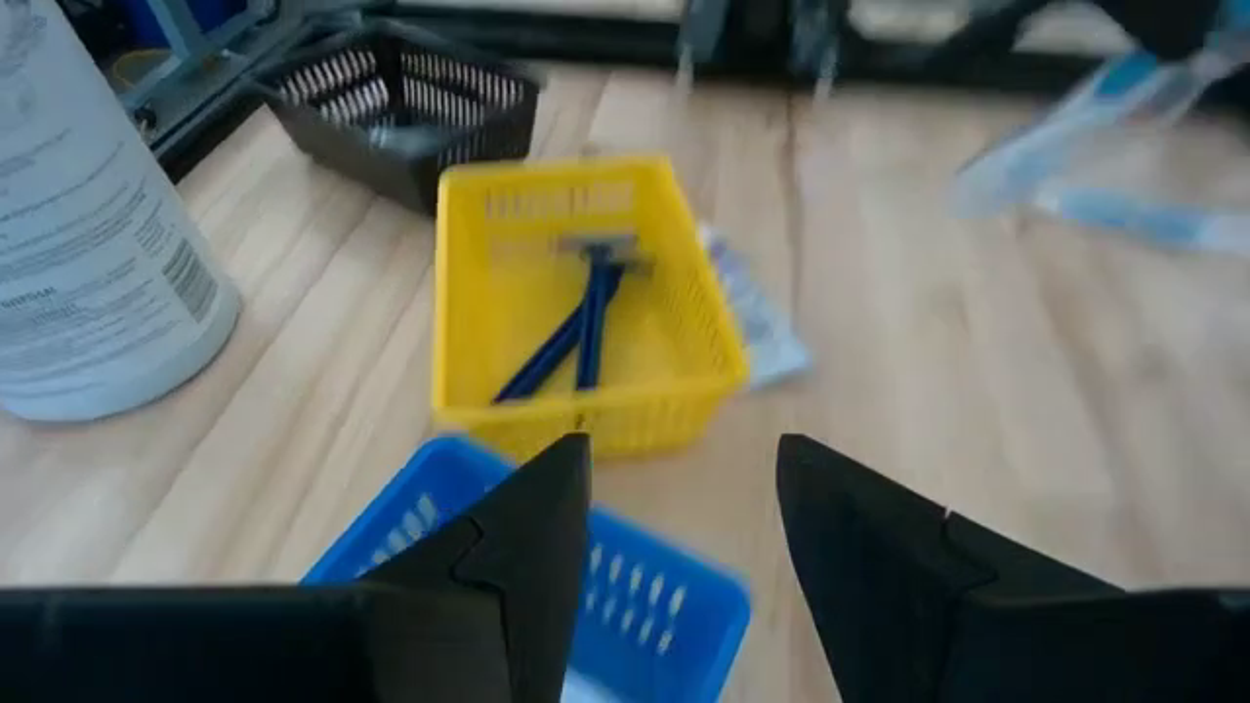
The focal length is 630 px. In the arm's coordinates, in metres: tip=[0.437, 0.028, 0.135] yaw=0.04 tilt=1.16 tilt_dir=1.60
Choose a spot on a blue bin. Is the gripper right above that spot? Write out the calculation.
Blue bin: at (666, 606)
Where the gripper would land: below the picture
Offset right in the picture: about 0.003 m
Offset up in the picture: about 0.022 m
Picture right, in the arm's axes = (cos(yaw), sin(yaw)) = (cos(0.04), sin(0.04)) = (0.999, 0.040)
Picture up, in the arm's axes = (-sin(yaw), cos(yaw)) = (-0.040, 0.999)
Move = offset right * picture right + offset up * picture up = 0.003 * (0.999, 0.040) + 0.022 * (-0.040, 0.999) = (0.002, 0.022) m
Target = tip + move = (0.437, 0.028) + (0.002, 0.022) = (0.439, 0.050) m
Distance to move = sqrt(0.002^2 + 0.022^2) = 0.022 m
Lined up (within 0.02 m)? 0.022 >= 0.02, so no
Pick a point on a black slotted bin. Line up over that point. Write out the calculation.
Black slotted bin: at (379, 77)
Where the gripper would land: below the picture
Offset right in the picture: about -0.188 m
Offset up in the picture: about 0.396 m
Picture right, in the arm's axes = (cos(yaw), sin(yaw)) = (cos(0.04), sin(0.04)) = (0.999, 0.040)
Picture up, in the arm's axes = (-sin(yaw), cos(yaw)) = (-0.040, 0.999)
Move = offset right * picture right + offset up * picture up = -0.188 * (0.999, 0.040) + 0.396 * (-0.040, 0.999) = (-0.204, 0.388) m
Target = tip + move = (0.437, 0.028) + (-0.204, 0.388) = (0.233, 0.416) m
Distance to move = sqrt((-0.204)^2 + 0.388^2) = 0.438 m
Lined up to begin with (within 0.02 m)? 0.438 >= 0.02, so no
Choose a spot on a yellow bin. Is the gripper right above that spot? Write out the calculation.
Yellow bin: at (514, 207)
Where the gripper would land: below the picture
Offset right in the picture: about -0.067 m
Offset up in the picture: about 0.217 m
Picture right, in the arm's axes = (cos(yaw), sin(yaw)) = (cos(0.04), sin(0.04)) = (0.999, 0.040)
Picture up, in the arm's axes = (-sin(yaw), cos(yaw)) = (-0.040, 0.999)
Move = offset right * picture right + offset up * picture up = -0.067 * (0.999, 0.040) + 0.217 * (-0.040, 0.999) = (-0.076, 0.214) m
Target = tip + move = (0.437, 0.028) + (-0.076, 0.214) = (0.361, 0.242) m
Distance to move = sqrt((-0.076)^2 + 0.214^2) = 0.227 m
Lined up (within 0.02 m)? 0.227 >= 0.02, so no
